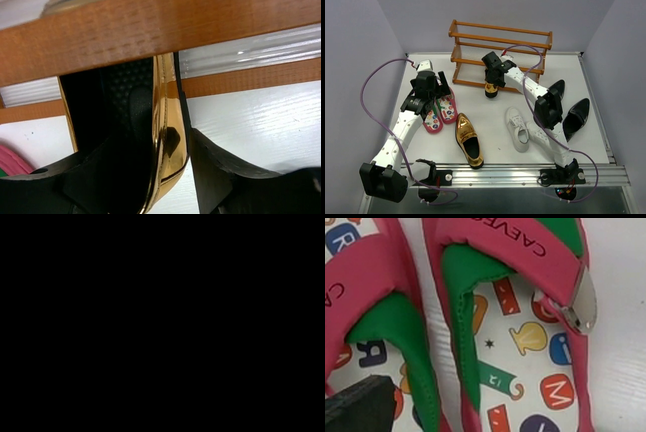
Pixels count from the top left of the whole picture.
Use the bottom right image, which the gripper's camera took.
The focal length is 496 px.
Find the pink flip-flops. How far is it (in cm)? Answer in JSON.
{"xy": [506, 336], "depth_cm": 32.3}
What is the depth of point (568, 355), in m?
0.325
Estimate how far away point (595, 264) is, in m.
0.372
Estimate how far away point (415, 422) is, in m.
0.307
